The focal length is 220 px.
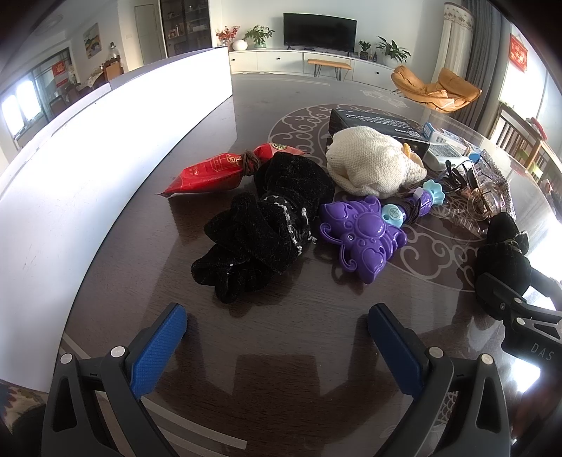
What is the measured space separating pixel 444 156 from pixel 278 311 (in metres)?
0.262

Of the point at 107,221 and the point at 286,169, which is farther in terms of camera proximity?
the point at 107,221

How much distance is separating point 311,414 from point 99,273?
0.178 metres

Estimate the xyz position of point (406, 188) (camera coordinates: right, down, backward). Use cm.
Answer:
(10.9, -4.6, -15.3)

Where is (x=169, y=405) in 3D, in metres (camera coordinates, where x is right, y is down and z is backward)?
(-0.058, 0.089, -0.083)

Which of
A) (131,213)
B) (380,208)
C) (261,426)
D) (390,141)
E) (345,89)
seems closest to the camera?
(261,426)

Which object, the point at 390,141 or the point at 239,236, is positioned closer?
the point at 239,236

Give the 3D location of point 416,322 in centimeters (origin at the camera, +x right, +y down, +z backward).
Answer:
(8.1, 4.5, -10.0)

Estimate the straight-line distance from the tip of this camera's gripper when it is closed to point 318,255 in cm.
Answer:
3.9

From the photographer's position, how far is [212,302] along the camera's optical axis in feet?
0.395

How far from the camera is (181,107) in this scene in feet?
0.690

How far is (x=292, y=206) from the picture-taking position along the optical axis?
108 mm

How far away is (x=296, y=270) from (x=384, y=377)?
0.083 meters

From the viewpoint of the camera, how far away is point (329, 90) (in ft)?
1.154

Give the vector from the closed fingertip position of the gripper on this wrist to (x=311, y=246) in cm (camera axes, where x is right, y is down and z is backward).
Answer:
(2.3, -3.3, -0.9)

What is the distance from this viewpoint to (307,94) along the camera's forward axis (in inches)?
12.99

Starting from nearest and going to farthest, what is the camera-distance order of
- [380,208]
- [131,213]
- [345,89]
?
[380,208] → [131,213] → [345,89]

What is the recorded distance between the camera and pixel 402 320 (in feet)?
0.336

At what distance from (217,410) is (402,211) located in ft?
0.517

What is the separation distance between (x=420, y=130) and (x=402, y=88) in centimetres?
175.2

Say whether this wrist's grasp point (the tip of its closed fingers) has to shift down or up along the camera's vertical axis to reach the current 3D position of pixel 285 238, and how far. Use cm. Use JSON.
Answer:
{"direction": "up", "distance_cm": 3.7}

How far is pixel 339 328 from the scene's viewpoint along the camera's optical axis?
0.109 m

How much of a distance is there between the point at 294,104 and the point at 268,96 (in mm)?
63

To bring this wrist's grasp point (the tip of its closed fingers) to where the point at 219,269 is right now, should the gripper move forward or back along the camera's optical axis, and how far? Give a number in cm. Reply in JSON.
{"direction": "back", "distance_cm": 2.7}

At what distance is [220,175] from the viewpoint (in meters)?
0.158

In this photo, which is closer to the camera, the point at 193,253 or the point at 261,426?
the point at 261,426

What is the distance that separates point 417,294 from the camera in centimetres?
10.9
